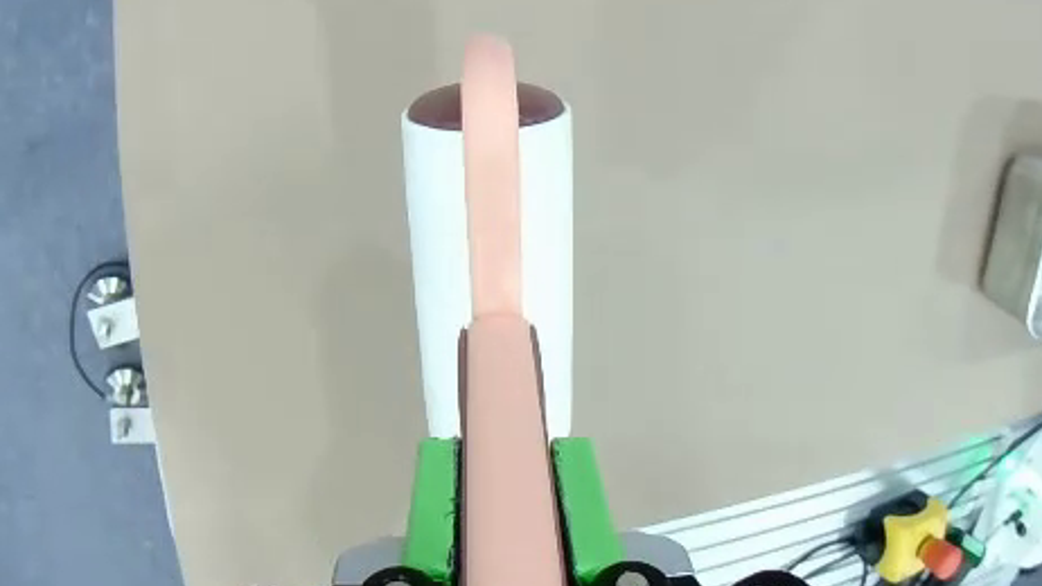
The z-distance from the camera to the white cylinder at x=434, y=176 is 204 millimetres.
